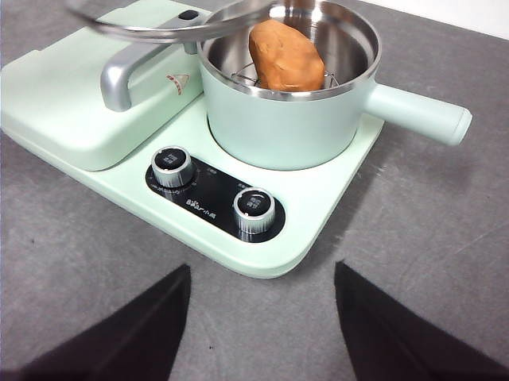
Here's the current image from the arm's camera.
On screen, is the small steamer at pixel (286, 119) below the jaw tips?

No

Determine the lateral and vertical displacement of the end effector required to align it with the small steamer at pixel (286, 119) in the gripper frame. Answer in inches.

Right: 0.8 inches, up: 0.9 inches

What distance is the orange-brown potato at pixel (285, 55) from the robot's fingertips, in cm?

23.2 centimeters

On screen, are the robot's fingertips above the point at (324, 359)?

Yes

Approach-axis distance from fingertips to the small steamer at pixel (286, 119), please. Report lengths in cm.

17.7 centimeters

